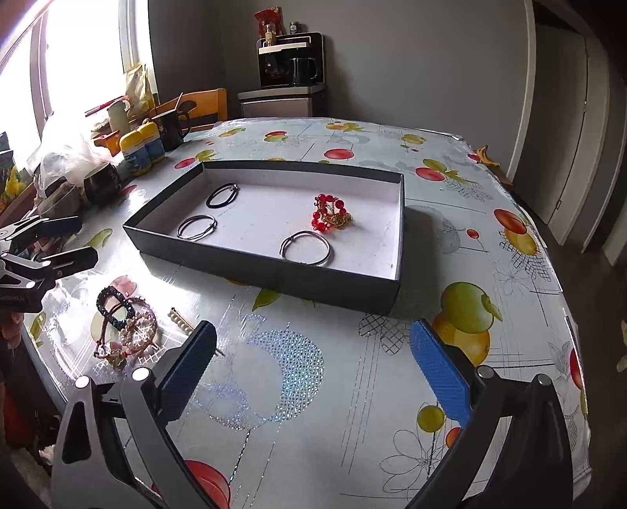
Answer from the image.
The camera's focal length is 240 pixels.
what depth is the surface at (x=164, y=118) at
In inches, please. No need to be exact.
19 inches
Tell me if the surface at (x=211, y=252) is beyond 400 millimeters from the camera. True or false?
false
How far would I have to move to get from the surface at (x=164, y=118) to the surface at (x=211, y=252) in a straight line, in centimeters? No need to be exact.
59 centimeters
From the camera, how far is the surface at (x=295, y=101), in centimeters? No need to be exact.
100 centimeters
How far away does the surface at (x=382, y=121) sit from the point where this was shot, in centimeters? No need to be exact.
124 centimeters
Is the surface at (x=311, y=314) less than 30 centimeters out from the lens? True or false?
true
